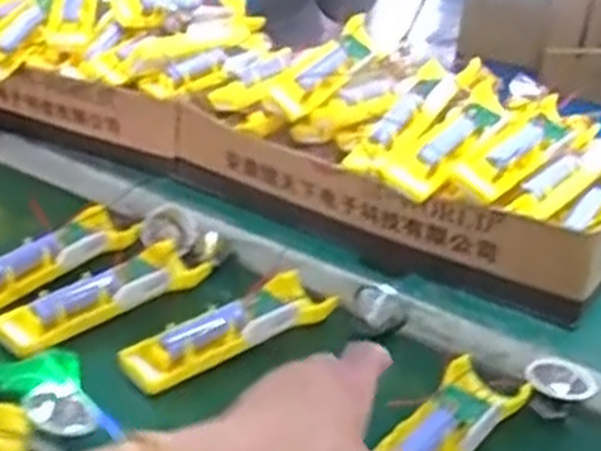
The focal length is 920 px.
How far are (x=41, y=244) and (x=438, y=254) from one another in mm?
319

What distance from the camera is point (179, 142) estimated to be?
0.889 metres

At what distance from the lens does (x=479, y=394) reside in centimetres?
60.5

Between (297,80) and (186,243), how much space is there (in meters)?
0.182

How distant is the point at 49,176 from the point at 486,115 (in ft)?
1.383

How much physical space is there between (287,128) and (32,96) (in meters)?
0.270

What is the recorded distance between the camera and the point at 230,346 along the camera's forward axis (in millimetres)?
637

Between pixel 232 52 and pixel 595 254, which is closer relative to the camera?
pixel 595 254

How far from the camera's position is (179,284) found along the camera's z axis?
70.9 cm

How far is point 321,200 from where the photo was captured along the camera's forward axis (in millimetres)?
805

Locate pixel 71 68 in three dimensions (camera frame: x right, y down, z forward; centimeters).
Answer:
(-22.8, -15.6, 91.0)

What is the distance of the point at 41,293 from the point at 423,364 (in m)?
0.290

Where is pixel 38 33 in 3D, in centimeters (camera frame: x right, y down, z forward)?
(-26.4, -19.3, 91.9)

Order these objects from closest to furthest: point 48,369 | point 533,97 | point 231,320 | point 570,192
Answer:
point 48,369, point 231,320, point 570,192, point 533,97

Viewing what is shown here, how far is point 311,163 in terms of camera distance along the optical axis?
81.0 cm

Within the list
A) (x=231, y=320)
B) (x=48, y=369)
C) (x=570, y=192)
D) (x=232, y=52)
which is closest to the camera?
(x=48, y=369)

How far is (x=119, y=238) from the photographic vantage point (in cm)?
74.7

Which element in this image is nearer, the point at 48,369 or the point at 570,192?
the point at 48,369

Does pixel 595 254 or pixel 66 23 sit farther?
pixel 66 23

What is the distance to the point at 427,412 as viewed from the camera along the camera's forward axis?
57.5cm

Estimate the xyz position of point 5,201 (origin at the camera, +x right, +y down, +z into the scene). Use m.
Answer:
(-0.328, -0.027, 1.019)

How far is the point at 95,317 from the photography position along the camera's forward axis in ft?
2.178

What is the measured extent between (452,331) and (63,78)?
45.9 cm
